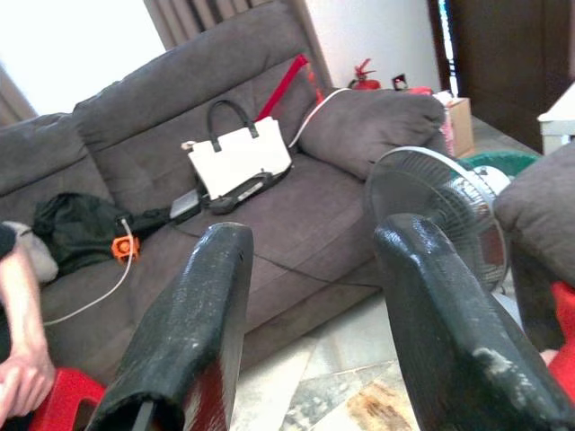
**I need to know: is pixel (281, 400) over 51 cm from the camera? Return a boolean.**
True

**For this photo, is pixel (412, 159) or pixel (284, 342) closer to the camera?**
Pixel (412, 159).

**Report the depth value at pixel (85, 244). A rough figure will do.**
111 cm.

